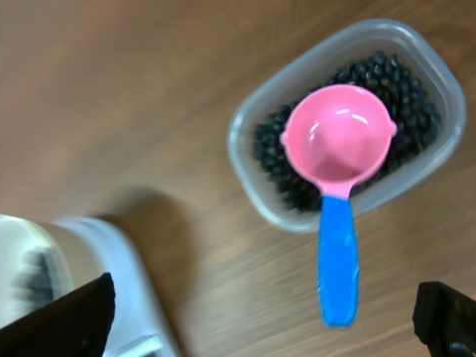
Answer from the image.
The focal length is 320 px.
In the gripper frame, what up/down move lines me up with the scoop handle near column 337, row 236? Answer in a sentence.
Shift 5.2 cm down.

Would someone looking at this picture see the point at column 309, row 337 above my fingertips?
No.

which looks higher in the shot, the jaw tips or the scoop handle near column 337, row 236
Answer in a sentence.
The scoop handle near column 337, row 236 is higher in the shot.

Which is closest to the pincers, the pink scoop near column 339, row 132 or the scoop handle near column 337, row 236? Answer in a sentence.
My pick is the scoop handle.

